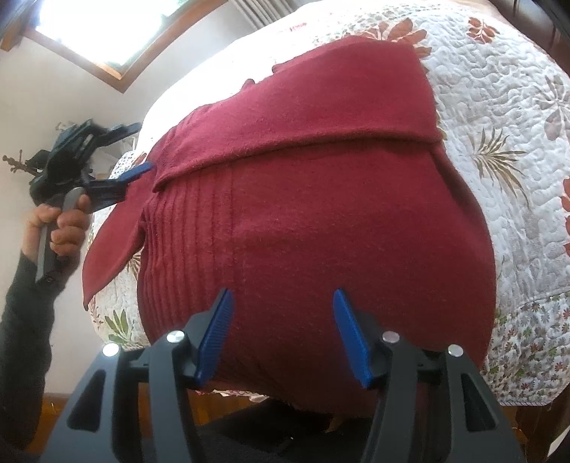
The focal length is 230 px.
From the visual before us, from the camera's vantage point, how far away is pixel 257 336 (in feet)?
0.644

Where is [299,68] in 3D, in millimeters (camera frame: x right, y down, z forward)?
(19, -217, 250)

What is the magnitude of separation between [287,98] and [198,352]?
10.19 inches

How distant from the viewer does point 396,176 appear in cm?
18.1

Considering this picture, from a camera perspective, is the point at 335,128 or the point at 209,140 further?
the point at 209,140

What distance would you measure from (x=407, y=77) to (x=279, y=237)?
24.2 centimetres

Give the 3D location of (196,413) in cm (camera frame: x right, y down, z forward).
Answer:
(-62.1, 127.4, 115.3)

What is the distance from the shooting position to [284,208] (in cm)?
20.2

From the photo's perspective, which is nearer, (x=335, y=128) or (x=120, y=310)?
(x=335, y=128)

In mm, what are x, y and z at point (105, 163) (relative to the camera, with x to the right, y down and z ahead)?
(-2227, -869, 2130)

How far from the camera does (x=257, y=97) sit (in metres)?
0.258

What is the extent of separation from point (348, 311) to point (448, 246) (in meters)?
0.131

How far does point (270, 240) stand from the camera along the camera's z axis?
0.200m

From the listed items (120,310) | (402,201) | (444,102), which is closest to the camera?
(402,201)

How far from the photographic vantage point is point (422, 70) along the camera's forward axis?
0.655ft

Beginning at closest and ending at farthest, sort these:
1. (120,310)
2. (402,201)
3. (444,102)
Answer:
1. (402,201)
2. (444,102)
3. (120,310)

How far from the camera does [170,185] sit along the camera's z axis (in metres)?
0.293

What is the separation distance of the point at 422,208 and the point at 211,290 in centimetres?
21.1

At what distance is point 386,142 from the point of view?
0.190 meters

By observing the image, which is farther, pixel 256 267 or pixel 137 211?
pixel 137 211

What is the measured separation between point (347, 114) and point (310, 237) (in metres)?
0.131

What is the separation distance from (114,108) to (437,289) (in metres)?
2.802

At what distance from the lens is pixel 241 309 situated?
0.202 metres
